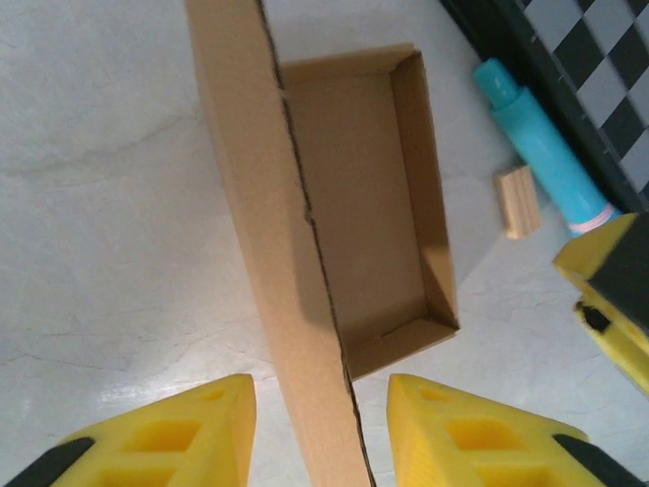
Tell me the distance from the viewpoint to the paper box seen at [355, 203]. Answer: Approx. 12.3 inches
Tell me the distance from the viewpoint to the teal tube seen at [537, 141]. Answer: Approx. 12.7 inches
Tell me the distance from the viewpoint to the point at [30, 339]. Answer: Approx. 10.0 inches
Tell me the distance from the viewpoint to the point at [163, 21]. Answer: Approx. 9.8 inches
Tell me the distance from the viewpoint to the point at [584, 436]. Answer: Approx. 2.5 inches
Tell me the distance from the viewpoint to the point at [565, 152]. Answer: Approx. 13.0 inches
